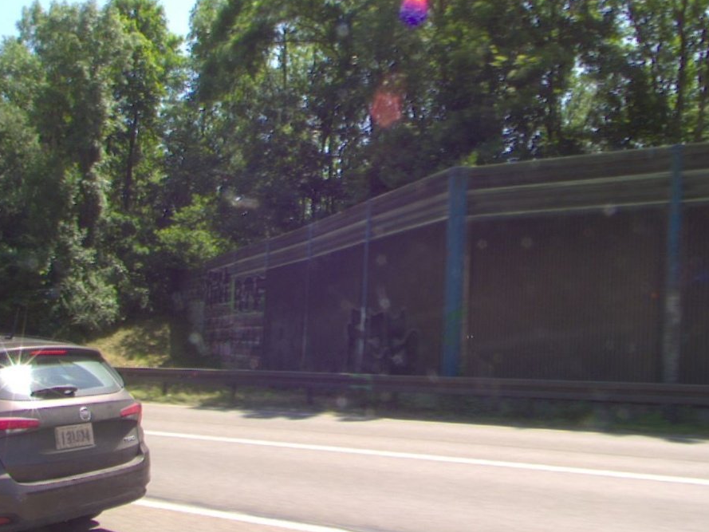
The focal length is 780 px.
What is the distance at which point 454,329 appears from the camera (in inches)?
635

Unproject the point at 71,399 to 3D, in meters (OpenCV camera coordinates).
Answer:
(-1.77, 0.80, 4.76)

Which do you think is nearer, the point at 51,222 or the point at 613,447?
the point at 613,447

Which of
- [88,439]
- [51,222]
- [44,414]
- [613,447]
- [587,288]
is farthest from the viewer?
[51,222]

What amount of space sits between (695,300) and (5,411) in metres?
12.4

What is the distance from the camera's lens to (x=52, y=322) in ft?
109

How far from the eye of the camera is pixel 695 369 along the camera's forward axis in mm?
13845

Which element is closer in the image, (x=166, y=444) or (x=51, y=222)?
(x=166, y=444)

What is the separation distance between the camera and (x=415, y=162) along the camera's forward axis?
1982 centimetres

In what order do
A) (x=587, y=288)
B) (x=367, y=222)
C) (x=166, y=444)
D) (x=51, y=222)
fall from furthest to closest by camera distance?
(x=51, y=222), (x=367, y=222), (x=587, y=288), (x=166, y=444)

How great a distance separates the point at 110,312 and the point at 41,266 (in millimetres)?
3489

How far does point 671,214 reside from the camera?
1436cm

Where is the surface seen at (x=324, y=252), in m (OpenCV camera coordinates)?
(-0.88, -0.37, 22.75)

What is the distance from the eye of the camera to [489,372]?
51.2ft

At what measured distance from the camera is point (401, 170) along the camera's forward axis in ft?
66.9

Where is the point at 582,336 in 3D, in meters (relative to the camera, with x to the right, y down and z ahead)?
(4.26, 1.28, 14.83)

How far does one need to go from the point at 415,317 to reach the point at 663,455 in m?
7.82

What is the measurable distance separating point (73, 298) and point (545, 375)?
2494 centimetres

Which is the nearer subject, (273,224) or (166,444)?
(166,444)

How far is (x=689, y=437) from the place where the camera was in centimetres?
1200

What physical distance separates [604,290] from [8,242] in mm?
31108

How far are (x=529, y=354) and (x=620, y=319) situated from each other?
70.0 inches

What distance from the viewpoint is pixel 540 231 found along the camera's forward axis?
15.5 meters
